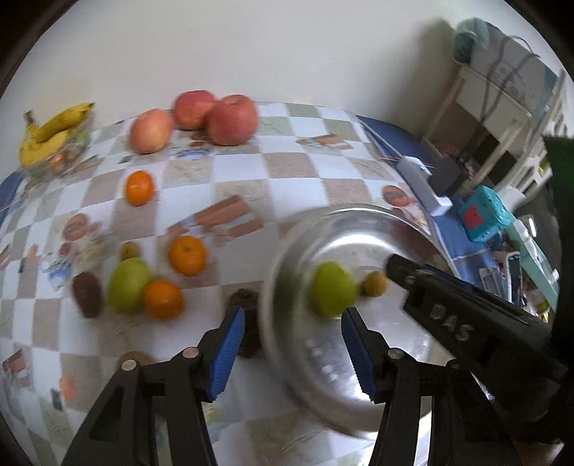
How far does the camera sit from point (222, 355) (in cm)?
8.0

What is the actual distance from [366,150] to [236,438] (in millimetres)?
455

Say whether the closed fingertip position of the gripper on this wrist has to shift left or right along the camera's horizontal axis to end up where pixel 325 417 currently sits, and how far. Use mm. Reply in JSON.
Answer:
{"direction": "right", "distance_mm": 26}

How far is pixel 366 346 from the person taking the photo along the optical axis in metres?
0.08

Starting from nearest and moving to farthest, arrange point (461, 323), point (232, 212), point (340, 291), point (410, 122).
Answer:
point (461, 323) < point (340, 291) < point (232, 212) < point (410, 122)

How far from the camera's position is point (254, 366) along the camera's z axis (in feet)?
0.55

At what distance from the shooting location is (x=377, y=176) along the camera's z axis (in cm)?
30.3

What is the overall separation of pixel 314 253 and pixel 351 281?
53mm

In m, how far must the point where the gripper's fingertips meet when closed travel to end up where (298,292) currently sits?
0.07

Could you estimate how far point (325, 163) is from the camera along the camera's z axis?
295mm

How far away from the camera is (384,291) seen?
0.20 metres

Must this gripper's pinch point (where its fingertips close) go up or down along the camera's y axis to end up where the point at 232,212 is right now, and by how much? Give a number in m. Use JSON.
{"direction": "up", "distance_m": 0.078}

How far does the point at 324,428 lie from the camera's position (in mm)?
146

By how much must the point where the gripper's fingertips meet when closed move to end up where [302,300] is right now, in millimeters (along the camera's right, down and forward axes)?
(12, 10, 71)

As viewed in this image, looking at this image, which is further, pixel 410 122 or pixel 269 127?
pixel 410 122

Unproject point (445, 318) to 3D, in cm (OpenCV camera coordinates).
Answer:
(6.1, 2.6, 6.8)

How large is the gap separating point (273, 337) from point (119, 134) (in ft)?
1.45

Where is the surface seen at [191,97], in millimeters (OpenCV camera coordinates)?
(-157, -247, 260)

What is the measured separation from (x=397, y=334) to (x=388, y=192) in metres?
0.20

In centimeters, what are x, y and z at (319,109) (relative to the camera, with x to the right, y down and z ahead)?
(5.9, -29.5, 38.4)

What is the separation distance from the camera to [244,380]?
0.16 metres

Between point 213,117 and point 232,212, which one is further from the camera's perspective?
point 213,117

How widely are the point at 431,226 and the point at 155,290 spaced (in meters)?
0.35

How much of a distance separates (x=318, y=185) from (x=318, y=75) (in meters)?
0.29

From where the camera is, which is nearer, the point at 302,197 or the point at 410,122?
the point at 302,197

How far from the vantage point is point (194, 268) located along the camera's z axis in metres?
0.18

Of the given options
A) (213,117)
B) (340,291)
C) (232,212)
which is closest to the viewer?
(340,291)
